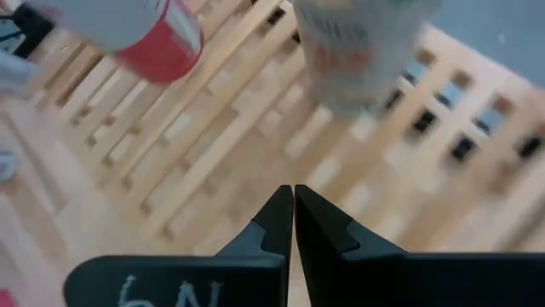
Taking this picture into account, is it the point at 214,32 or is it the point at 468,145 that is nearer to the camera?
the point at 468,145

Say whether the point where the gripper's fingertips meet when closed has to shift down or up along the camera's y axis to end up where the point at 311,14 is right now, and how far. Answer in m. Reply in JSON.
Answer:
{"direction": "up", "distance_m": 0.073}

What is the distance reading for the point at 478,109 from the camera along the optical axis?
17.1cm

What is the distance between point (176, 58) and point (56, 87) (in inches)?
5.68

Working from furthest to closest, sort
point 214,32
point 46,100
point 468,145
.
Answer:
point 46,100, point 214,32, point 468,145

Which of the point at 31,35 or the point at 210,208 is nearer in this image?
the point at 210,208

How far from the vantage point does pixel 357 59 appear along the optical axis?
0.125 m

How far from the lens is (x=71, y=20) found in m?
0.142

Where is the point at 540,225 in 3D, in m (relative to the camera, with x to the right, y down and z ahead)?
(0.149, 0.041, 0.152)

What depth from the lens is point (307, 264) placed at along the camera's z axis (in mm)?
84

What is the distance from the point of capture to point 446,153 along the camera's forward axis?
170mm

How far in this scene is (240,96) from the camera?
209 mm

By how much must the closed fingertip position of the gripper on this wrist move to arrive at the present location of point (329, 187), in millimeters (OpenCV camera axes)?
(28, 4, 72)

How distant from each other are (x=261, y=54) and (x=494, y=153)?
0.166 metres

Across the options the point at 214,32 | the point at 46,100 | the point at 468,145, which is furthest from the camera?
the point at 46,100

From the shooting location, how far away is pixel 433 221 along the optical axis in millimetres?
164

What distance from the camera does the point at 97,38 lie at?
156 mm

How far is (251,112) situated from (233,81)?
2.9 cm

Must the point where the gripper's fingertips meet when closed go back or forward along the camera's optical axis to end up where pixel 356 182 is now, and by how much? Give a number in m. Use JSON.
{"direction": "forward", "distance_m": 0.069}

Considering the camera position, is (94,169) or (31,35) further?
(31,35)

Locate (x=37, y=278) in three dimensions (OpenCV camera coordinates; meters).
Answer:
(-0.352, 0.190, 0.412)

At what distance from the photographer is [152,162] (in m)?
0.216

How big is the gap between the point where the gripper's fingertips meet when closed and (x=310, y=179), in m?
0.078

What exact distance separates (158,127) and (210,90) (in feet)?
0.165

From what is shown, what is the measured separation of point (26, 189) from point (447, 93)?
0.590 meters

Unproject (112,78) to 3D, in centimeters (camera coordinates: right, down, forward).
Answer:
(-13.9, -6.5, 24.1)

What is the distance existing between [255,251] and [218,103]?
166mm
